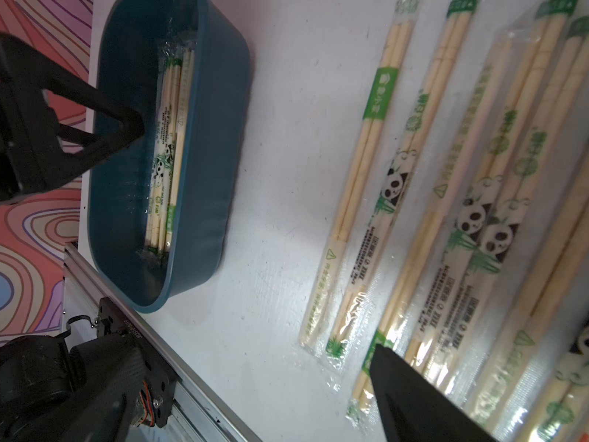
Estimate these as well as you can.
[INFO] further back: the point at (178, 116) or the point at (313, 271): The point at (178, 116).
